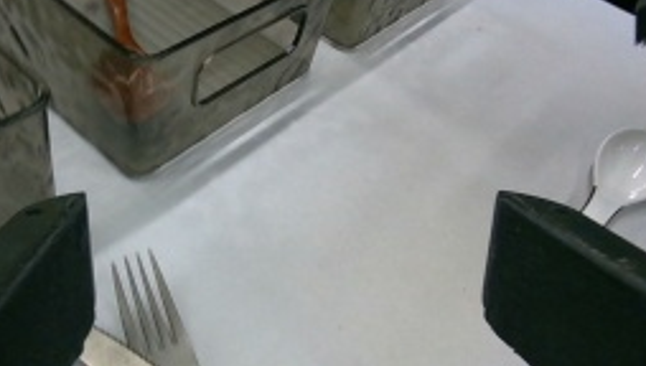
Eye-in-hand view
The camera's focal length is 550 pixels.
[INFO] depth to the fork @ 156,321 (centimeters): 22.3
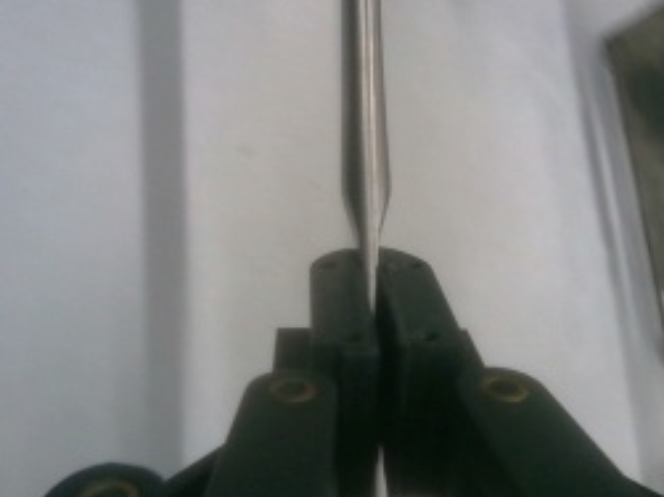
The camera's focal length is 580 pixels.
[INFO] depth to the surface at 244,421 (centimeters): 6.4
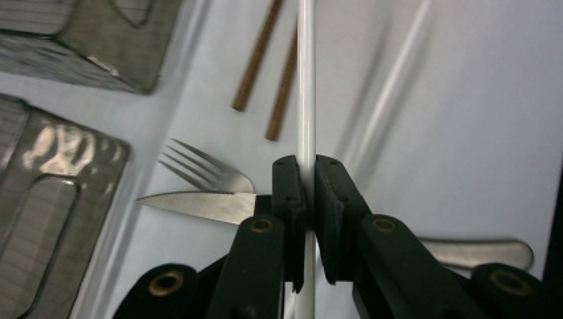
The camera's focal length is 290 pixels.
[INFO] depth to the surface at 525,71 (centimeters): 16.7
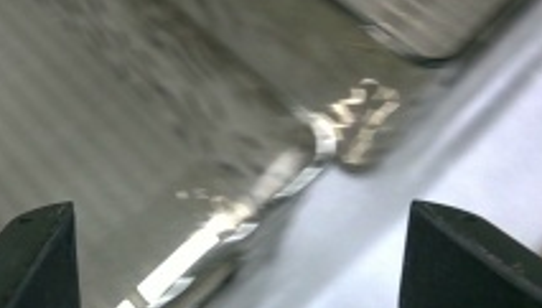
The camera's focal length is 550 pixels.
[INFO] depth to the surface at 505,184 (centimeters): 24.1
